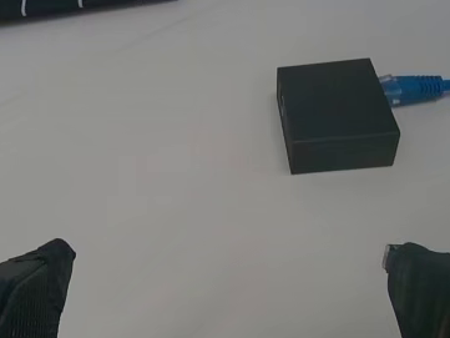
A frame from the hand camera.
The small black box seen at column 338, row 121 measures 0.044 m across.
